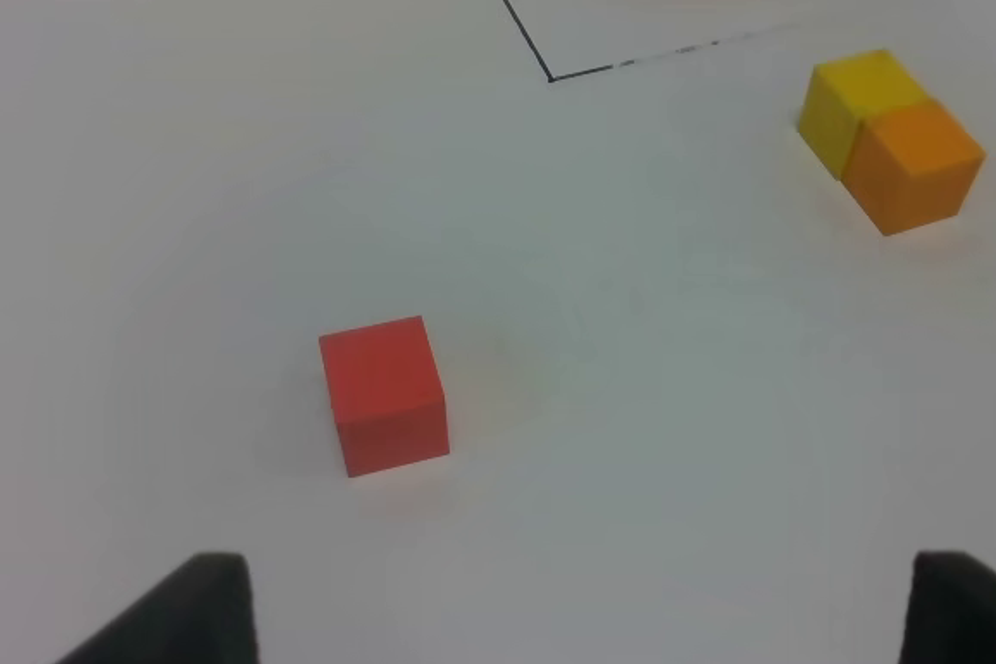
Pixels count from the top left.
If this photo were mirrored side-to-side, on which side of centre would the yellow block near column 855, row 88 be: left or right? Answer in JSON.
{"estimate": "left"}
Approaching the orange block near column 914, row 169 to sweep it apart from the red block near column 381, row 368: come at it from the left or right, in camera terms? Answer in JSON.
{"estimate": "left"}
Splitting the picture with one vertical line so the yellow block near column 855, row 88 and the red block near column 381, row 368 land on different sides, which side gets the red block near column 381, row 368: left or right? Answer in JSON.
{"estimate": "left"}
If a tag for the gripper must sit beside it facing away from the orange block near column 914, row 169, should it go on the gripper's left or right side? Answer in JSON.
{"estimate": "left"}
